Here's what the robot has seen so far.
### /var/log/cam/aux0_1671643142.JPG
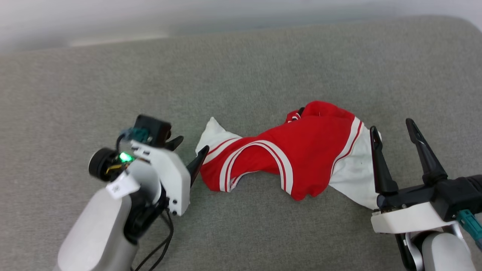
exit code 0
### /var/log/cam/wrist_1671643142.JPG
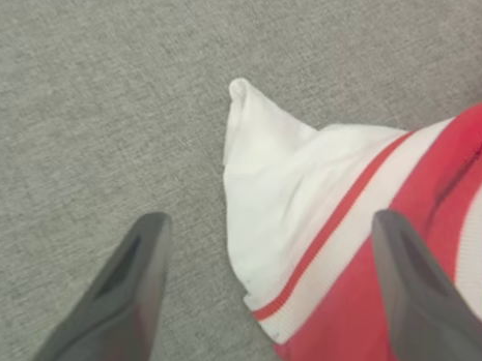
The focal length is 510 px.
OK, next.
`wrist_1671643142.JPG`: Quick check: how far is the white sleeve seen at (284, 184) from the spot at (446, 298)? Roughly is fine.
approximately 10 cm
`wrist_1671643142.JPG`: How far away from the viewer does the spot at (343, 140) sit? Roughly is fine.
approximately 17 cm
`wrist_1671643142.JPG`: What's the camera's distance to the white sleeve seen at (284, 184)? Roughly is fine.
approximately 17 cm
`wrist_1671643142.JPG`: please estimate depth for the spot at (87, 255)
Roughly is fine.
approximately 17 cm
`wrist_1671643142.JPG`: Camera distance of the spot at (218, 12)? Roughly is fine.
approximately 22 cm
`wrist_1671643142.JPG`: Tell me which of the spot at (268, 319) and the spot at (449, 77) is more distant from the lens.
the spot at (449, 77)
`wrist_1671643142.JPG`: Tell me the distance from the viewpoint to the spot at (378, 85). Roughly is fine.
approximately 20 cm
